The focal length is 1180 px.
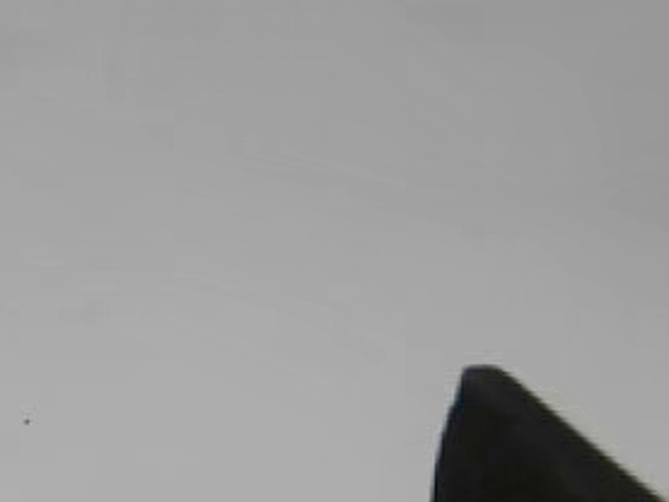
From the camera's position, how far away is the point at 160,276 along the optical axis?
388 mm

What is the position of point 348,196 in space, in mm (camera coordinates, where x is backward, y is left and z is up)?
(-411, -5, 19)

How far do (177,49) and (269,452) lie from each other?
174 millimetres

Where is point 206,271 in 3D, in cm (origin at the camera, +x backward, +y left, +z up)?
(-39.1, 4.2, -0.7)

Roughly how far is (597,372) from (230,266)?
0.118 meters

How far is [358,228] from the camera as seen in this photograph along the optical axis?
1.323ft

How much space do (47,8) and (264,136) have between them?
11.1 centimetres

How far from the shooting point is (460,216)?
407mm

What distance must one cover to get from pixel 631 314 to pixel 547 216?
4.4 centimetres

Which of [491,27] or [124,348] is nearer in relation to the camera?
[124,348]

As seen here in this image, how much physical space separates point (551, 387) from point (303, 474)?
0.080 metres

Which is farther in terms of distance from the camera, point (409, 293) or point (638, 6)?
point (638, 6)

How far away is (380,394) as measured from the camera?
365 mm

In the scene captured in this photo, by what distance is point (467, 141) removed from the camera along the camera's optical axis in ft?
1.406

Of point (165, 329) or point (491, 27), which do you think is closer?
point (165, 329)

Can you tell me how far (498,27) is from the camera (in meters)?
0.464

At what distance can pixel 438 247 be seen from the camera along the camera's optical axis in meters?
0.399

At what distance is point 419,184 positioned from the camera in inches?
16.37

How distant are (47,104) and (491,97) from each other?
0.536ft

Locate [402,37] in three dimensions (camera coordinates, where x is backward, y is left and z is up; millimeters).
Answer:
(-459, -26, 82)

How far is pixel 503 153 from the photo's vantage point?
42.5 cm
